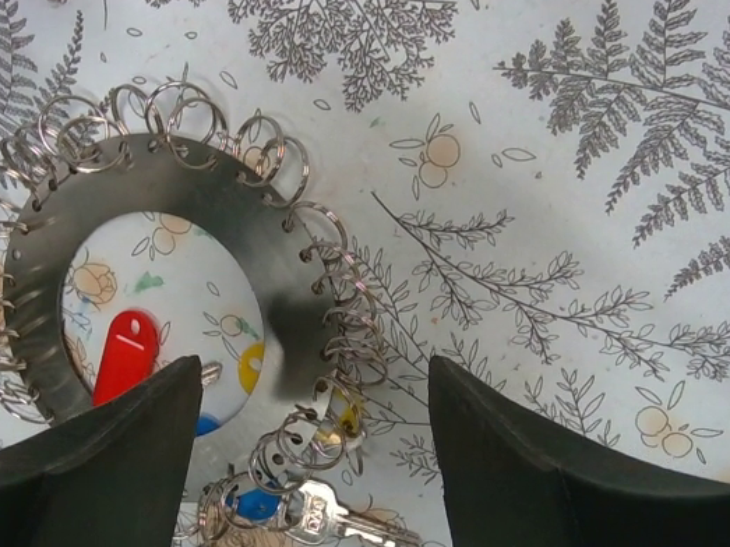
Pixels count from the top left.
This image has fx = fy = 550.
Q1. To approach the red key seen at column 131, row 339 from its side facing toward the gripper, should you come in from the right or left, in the camera's view?
A1. Right

Q2. Someone directly behind the camera, looking where it looks, wants to face the red key seen at column 131, row 339. Should they turn left or right?
A2. Left

